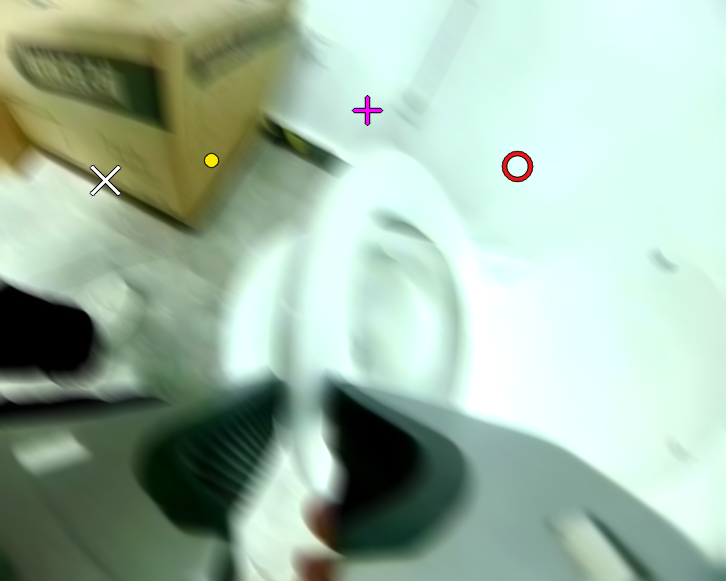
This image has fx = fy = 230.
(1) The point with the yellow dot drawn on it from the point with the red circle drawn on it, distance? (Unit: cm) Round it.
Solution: 92 cm
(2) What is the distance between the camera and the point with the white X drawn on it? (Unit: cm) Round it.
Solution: 38 cm
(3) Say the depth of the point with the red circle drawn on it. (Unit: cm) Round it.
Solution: 69 cm
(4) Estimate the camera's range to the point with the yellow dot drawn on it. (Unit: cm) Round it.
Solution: 41 cm
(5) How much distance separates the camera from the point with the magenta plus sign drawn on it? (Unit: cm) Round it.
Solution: 63 cm
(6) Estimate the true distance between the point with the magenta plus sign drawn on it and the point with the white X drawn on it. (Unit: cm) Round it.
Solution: 84 cm
